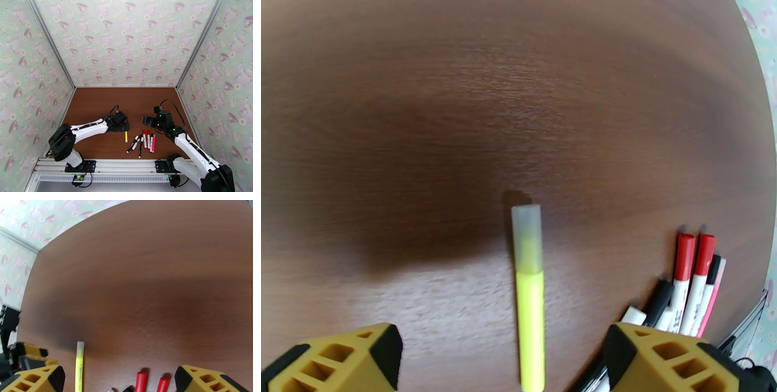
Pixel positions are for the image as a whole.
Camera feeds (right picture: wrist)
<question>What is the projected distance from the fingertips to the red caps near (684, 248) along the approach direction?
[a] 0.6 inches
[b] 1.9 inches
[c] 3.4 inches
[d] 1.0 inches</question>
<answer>c</answer>
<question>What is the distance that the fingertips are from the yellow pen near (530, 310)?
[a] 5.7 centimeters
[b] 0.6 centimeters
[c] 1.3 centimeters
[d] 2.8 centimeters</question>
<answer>a</answer>
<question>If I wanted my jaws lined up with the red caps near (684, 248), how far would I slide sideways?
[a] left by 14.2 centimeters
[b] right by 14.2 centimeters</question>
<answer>b</answer>
